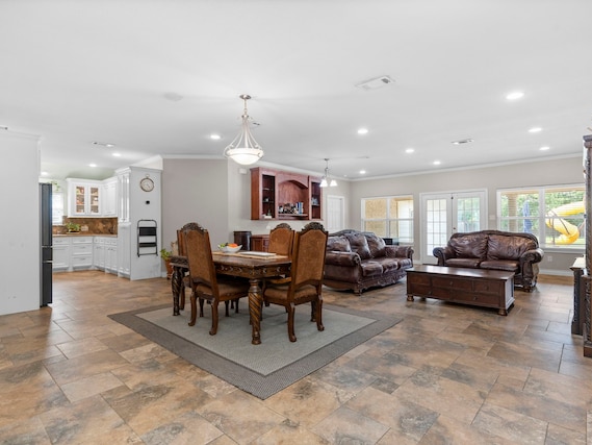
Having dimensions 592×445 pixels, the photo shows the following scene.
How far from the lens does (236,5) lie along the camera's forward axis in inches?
82.6

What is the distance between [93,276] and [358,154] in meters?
6.36

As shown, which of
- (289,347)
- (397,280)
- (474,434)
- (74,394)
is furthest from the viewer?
(397,280)

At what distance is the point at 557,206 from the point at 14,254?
9800mm

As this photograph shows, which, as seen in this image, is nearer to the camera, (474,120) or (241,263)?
(241,263)

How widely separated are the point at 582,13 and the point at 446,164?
588cm

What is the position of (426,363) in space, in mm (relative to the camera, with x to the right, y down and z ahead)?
(1066, 1151, 2658)

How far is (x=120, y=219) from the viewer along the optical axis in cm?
701

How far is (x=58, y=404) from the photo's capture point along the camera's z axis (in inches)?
83.0

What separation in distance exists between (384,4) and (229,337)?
121 inches

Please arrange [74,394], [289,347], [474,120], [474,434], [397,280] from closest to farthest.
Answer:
[474,434] < [74,394] < [289,347] < [474,120] < [397,280]

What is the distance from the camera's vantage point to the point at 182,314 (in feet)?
13.6

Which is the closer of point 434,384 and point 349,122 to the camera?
point 434,384

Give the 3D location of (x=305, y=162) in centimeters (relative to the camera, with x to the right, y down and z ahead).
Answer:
(22, -138, 747)

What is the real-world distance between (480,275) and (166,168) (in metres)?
5.99

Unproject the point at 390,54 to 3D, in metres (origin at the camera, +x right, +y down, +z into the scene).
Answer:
(0.80, -1.41, 2.73)

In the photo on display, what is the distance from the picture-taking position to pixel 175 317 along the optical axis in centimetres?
402

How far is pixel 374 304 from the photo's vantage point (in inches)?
180

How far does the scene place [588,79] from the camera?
10.4 feet

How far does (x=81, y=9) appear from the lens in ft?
7.06

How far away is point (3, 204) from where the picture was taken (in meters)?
4.27

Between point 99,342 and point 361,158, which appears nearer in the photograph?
point 99,342

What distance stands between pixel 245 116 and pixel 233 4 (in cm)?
178
